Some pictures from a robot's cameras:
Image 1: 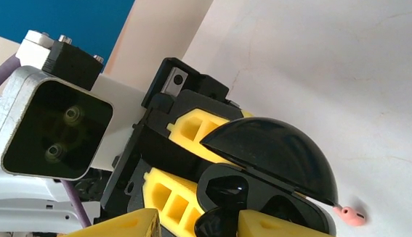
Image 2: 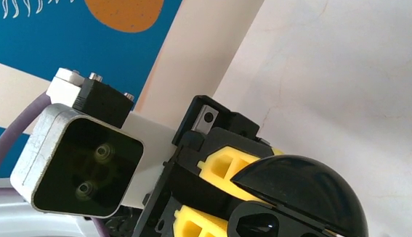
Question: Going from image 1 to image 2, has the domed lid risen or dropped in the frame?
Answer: Dropped.

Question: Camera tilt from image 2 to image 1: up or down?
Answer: Down.

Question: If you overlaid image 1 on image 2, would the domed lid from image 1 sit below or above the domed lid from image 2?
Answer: Above.

